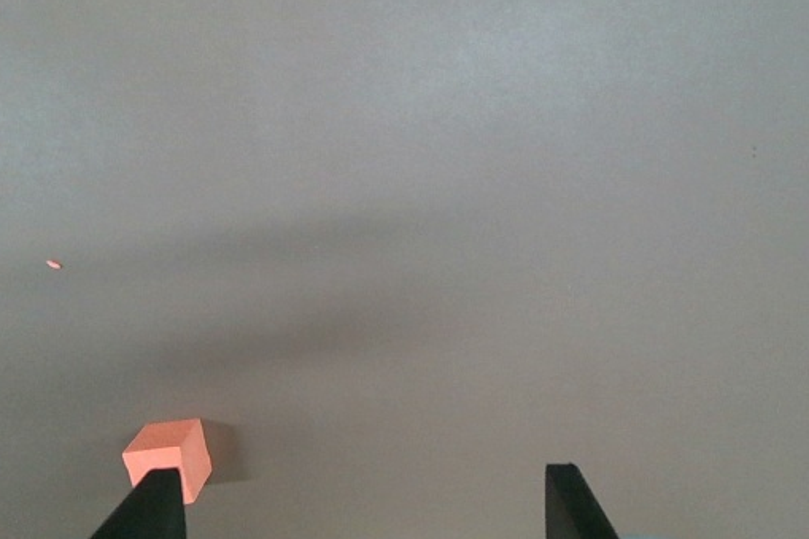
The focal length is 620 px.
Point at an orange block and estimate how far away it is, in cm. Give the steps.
Position in the image: (164, 445)
Opposite edges: (127, 468), (211, 458)
Size in the image = √((211 − 127)² + (468 − 458)²) = 85 px
Physical size ≈ 8.2 cm
Distance = focal length × physical size ÷ size in the image = 620 × 8.2 ÷ 85 = 59.8 cm
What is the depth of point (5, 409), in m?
0.658
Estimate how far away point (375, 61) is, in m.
0.574
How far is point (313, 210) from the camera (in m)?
0.605
